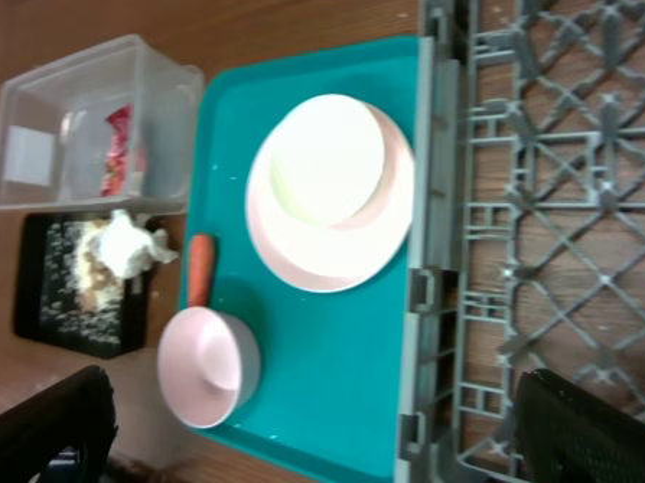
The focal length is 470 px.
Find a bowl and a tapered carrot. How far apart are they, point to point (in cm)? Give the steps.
Bowl: at (208, 346), depth: about 51.1 cm
Tapered carrot: at (201, 266), depth: about 52.4 cm
Offset in the image plane: about 8.8 cm
Depth offset = 52.4 - 51.1 = 1.3 cm
Straight-line distance = sqrt(offset in the image plane^2 + depth offset^2) = sqrt(8.8^2 + 1.3^2) = 8.9 cm
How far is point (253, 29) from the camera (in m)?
0.55
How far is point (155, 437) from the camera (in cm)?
57.2
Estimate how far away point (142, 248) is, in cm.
54.3
